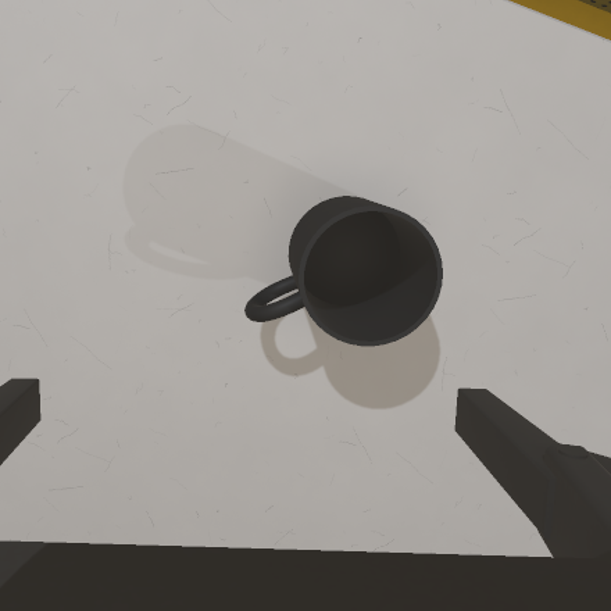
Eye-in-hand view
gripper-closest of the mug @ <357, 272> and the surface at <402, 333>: surface at <402, 333>
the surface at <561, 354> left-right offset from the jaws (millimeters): 225 to the right
